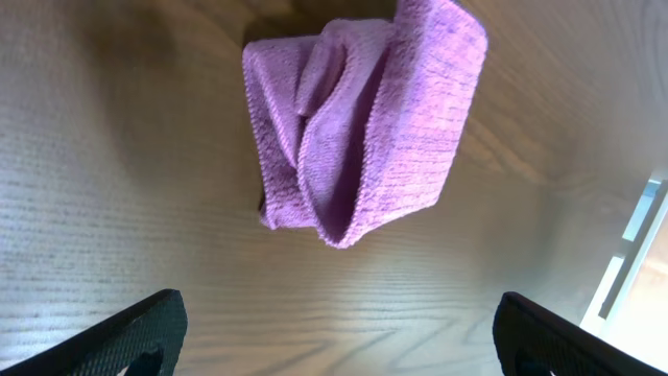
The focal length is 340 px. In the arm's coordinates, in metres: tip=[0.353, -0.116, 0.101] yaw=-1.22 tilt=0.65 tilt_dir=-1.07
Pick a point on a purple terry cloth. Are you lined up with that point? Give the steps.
Purple terry cloth: pixel (360, 89)
Where the gripper would land, going straight down: (206, 189)
Offset right in the image: about 0.057 m
Offset up in the image: about 0.053 m
Image right, in the arm's axes = (cos(yaw), sin(yaw)) = (cos(-1.22), sin(-1.22)) = (0.344, -0.939)
Image up, in the arm's axes = (-sin(yaw), cos(yaw)) = (0.939, 0.344)
Move = offset right * image right + offset up * image up = 0.057 * (0.344, -0.939) + 0.053 * (0.939, 0.344) = (0.069, -0.035) m
New position = tip + move = (0.353, -0.116) + (0.069, -0.035) = (0.422, -0.151) m
Length of the move = sqrt(0.069^2 + (-0.035)^2) = 0.077 m
Lined up (within 0.02 m)? 0.077 >= 0.02, so no
